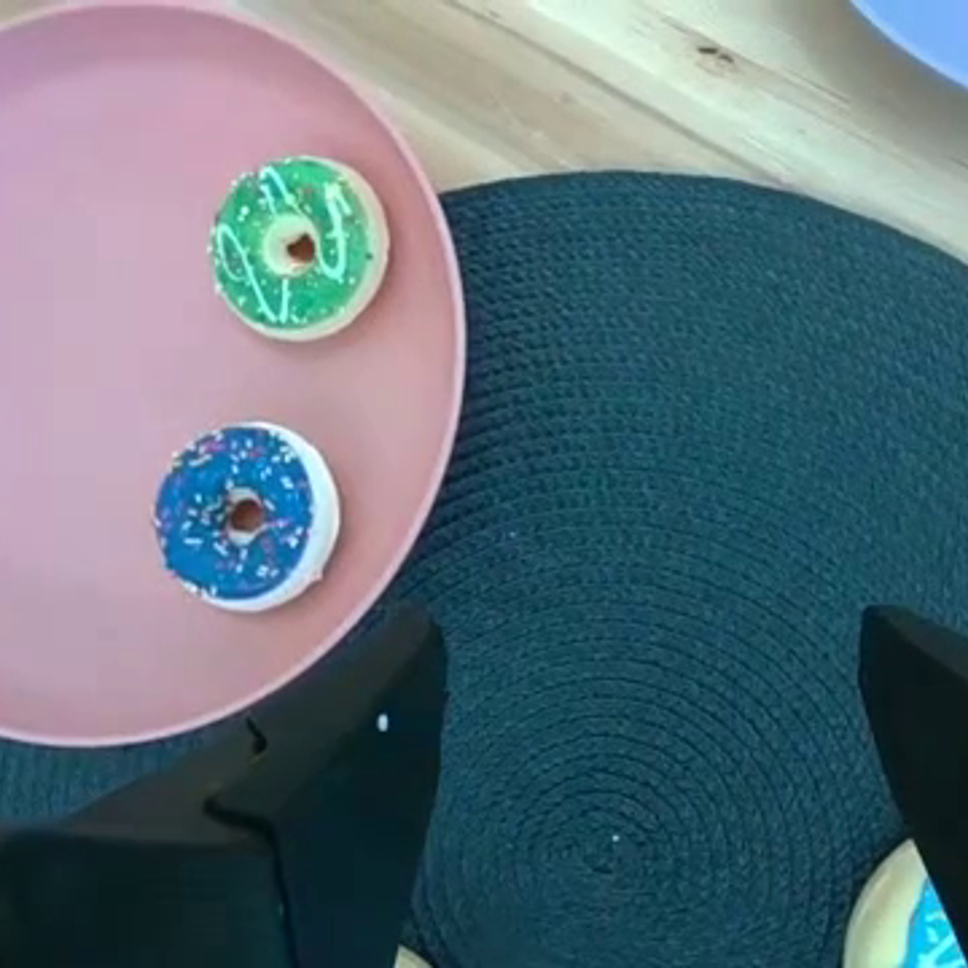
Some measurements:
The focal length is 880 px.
**Question:** Does hugging the right side of the frame give more or less clearance from the small blue donut at (248, 517) than hugging the left side?
**Answer:** more

**Question:** Is 'go right' good advice for getting the gripper to the small green donut at (299, 248), judging by the camera view?
**Answer:** no

**Question:** Picture a shutter sliding up over the image from the bottom. Which gets covered first: the small blue donut at (248, 517) or the small green donut at (299, 248)?
**Answer:** the small blue donut

